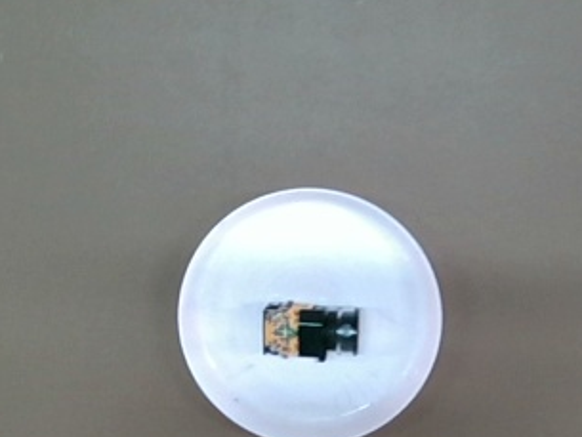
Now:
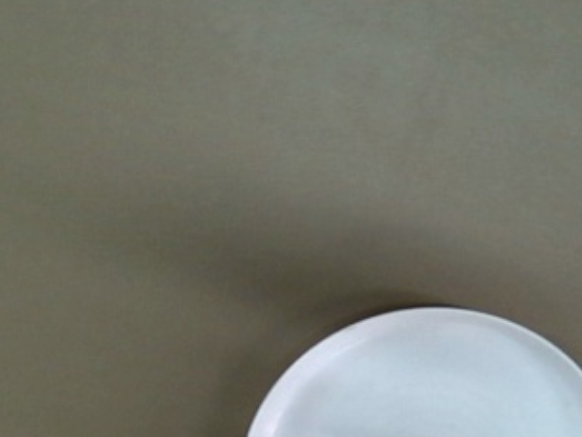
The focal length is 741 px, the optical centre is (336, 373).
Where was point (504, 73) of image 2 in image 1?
[272, 29]
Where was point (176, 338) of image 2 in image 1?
[117, 266]
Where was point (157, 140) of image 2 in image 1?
[66, 137]
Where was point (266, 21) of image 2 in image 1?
[112, 41]
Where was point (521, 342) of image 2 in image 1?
[338, 202]
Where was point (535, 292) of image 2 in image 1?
[339, 167]
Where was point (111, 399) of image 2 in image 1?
[87, 321]
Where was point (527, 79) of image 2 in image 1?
[287, 29]
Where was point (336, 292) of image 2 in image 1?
[211, 205]
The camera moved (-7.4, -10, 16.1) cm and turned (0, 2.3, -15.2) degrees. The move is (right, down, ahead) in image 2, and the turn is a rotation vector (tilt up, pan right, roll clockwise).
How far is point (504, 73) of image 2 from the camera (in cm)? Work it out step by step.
Match in image 1: (272, 29)
Lens distortion: small
Corrected for the turn = (272, 29) rotated by (0, -2.3, 15.2) degrees = (335, 20)
Shift in x = 335 - 504 = -169 px
Pixels from centre = 335 - 336 = -1 px
Depth = (focal length * move right - pixels from centre * move ahead) / shift = (741 * (-7.4) - (-1) * 16.1) / (-169) = (-5483.4 - (-16.1)) / (-169) = -5467.3 / (-169) = 32.4 cm
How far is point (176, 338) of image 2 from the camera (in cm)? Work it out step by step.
Match in image 1: (117, 266)
Lens distortion: small
Corrected for the turn = (117, 266) rotated by (0, -2.3, 15.2) degrees = (121, 206)
Shift in y = 206 - 338 = -132 px
Pixels from centre = 206 - 373 = -167 px
Depth = (focal length * move down - pixels from centre * move ahead) / shift = (741 * (-10) - (-167) * 16.1) / (-132) = (-7410 - (-2688.7)) / (-132) = -4721.3 / (-132) = 35.8 cm
